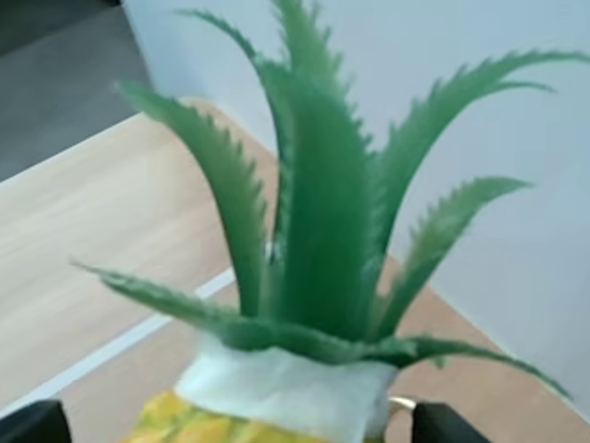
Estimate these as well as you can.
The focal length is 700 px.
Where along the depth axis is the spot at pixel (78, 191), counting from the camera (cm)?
about 59.0 centimeters
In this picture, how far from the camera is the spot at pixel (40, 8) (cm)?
about 216.3 centimeters
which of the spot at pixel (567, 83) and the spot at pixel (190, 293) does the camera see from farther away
the spot at pixel (190, 293)
